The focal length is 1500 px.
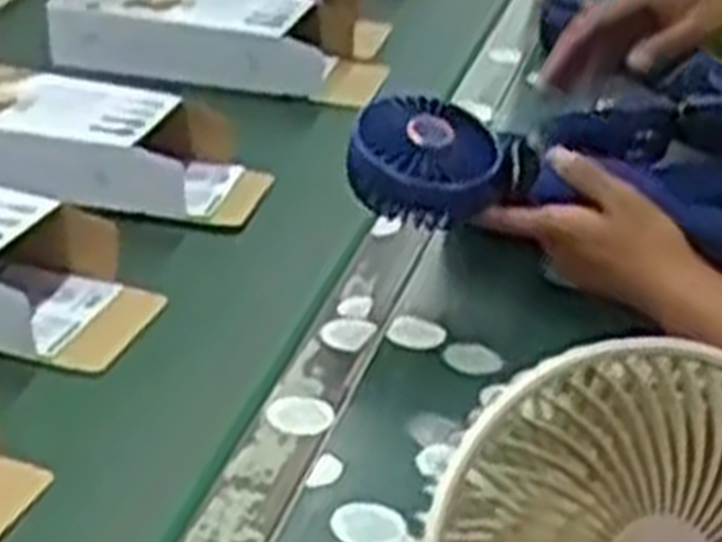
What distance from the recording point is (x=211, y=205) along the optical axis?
0.912 m

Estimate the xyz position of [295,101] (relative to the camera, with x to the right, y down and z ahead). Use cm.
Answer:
(-4.5, -11.6, 102.8)

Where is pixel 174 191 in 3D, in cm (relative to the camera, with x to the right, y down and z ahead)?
(-10.9, -4.6, 87.8)

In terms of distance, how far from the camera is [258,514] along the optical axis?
2.200 ft

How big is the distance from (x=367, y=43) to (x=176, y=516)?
1.786 feet

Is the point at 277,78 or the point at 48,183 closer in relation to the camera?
the point at 48,183

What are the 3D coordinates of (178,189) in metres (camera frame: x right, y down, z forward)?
(-0.106, -0.048, 0.877)

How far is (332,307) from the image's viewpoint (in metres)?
0.816

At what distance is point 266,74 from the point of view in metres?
1.035

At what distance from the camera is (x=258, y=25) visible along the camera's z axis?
1.030 meters

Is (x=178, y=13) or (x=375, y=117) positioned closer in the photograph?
(x=375, y=117)

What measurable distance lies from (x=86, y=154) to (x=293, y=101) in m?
0.198

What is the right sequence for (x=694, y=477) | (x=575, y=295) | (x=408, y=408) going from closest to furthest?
1. (x=694, y=477)
2. (x=408, y=408)
3. (x=575, y=295)

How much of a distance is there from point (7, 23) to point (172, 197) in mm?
255

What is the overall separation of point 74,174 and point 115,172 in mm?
26

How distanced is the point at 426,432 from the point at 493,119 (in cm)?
36.4

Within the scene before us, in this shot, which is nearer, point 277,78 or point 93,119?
point 93,119

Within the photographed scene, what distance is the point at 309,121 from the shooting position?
1.013 m

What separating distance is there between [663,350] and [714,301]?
0.338 m

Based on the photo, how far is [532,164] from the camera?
0.812m

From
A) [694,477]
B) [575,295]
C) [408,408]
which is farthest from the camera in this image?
[575,295]

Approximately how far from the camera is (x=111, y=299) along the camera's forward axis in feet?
2.713

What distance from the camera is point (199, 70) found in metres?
1.050
